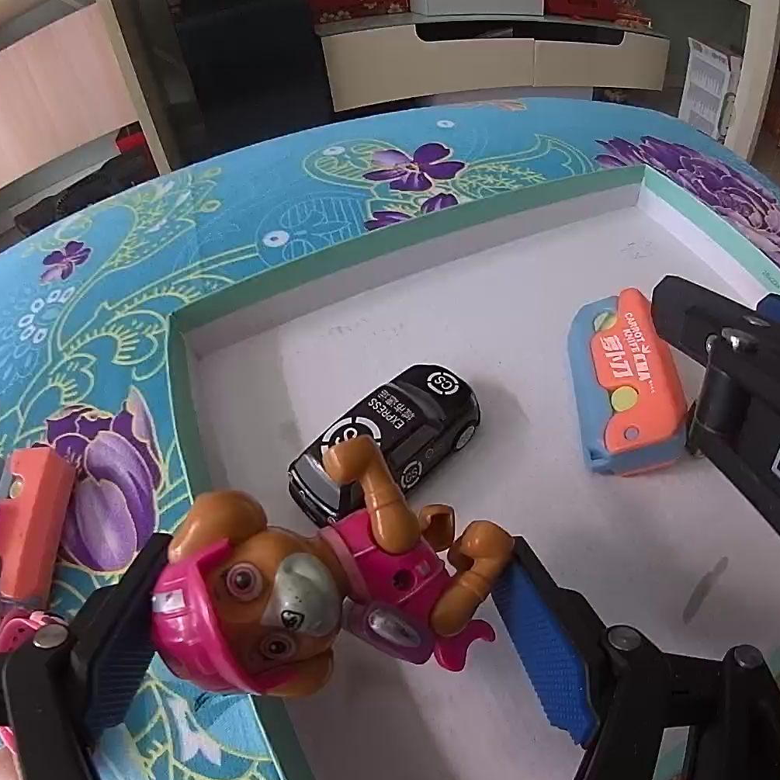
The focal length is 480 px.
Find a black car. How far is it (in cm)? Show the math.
Pixel: (402, 431)
Edges: (352, 407), (416, 487)
Span in the image = sqrt((416 - 352)^2 + (487 - 407)^2) = 102 px
Actual span ≈ 3.3 cm
Distance = focal length * actual span / span in the image = 480 * 3.3 / 102 = 15.5 cm
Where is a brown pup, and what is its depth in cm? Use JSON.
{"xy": [282, 601], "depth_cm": 8.0}
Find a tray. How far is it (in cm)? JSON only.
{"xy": [402, 283], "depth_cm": 22.0}
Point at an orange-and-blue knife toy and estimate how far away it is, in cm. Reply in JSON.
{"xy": [631, 392], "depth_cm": 14.5}
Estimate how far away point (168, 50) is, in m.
1.002
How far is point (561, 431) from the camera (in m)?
0.163
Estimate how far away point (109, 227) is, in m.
0.293
